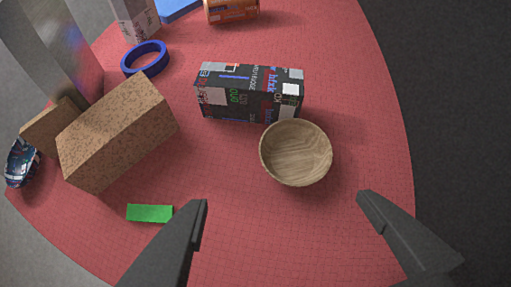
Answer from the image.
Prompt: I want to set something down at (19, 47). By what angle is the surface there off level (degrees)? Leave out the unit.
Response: 90

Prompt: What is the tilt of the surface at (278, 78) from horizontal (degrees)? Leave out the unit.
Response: 0

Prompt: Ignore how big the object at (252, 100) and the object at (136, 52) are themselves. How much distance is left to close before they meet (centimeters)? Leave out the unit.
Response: 11

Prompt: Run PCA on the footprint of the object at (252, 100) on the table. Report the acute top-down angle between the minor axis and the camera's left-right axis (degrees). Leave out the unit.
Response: 84

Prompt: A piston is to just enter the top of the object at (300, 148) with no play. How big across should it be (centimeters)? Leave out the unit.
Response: 8

